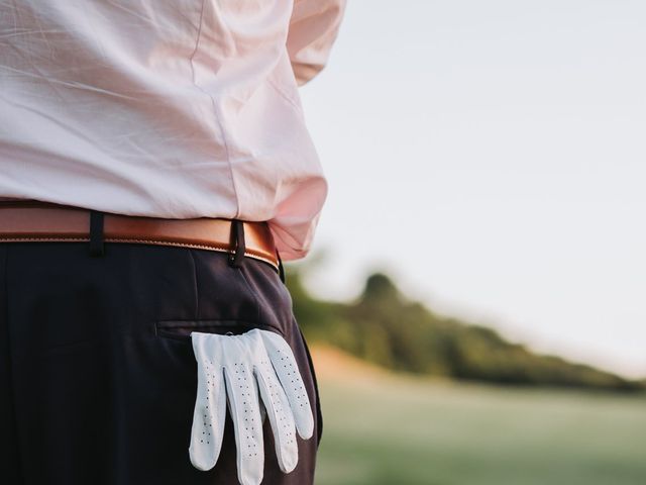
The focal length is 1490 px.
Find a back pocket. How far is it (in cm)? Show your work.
Position in the image: (204, 327)
Endpoints: (154, 329), (275, 327)
Span in the image = sqrt((275 - 154)^2 + (329 - 327)^2) = 121 px
Real span ≈ 11.2 cm
Depth = focal length * real span / span in the image = 1490 * 11.2 / 121 = 137.9 cm
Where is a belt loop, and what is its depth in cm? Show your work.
Position in the image: (237, 243)
Endpoints: (236, 267), (237, 219)
Span in the image = sqrt((237 - 236)^2 + (267 - 219)^2) = 48 px
Real span ≈ 4.6 cm
Depth = focal length * real span / span in the image = 1490 * 4.6 / 48 = 142.8 cm
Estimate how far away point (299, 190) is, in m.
1.51
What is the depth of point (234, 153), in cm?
141.3
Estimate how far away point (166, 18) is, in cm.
140.0
